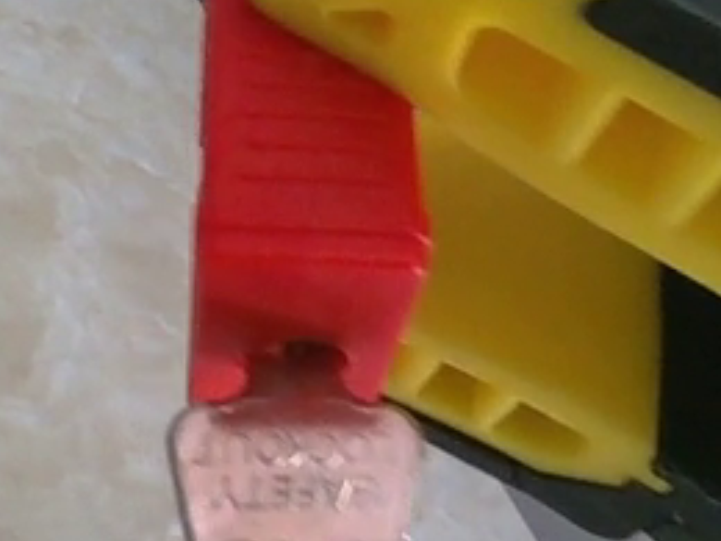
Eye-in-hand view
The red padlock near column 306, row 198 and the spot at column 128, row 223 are 18.9 inches apart.
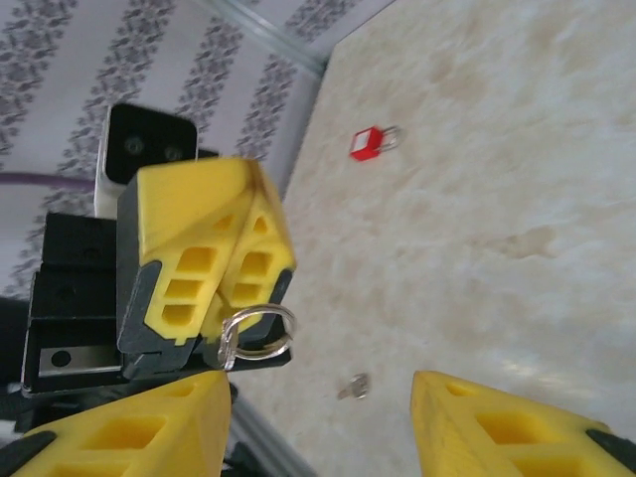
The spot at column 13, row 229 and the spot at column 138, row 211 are 26.1 inches apart.
